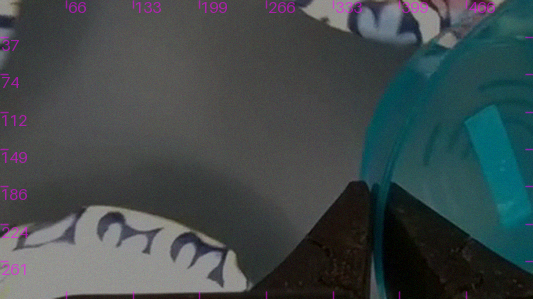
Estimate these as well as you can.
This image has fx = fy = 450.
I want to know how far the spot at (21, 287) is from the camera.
207 mm.

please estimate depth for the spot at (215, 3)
187 mm.

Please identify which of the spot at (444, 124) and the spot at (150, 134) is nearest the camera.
The spot at (444, 124).

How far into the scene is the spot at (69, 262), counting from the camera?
185 mm.

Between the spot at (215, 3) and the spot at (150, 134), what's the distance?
63 mm.

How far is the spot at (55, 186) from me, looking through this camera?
211 mm.

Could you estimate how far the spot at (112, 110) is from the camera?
201 mm.

